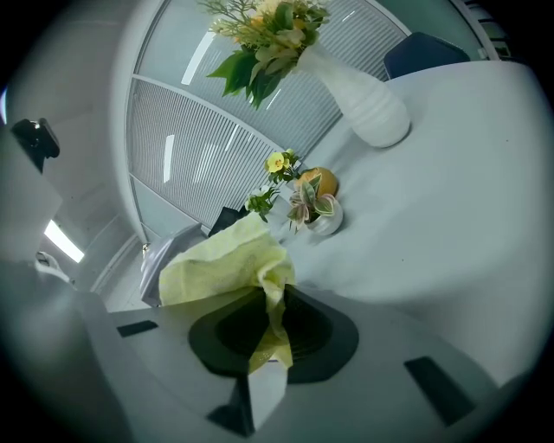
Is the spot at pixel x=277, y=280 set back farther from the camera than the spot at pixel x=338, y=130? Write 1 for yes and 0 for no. 0
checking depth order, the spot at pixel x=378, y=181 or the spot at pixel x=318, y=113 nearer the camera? the spot at pixel x=378, y=181
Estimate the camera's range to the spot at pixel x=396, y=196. 0.123 meters
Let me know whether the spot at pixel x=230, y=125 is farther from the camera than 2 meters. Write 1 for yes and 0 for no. 0
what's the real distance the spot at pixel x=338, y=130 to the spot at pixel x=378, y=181 0.463 meters
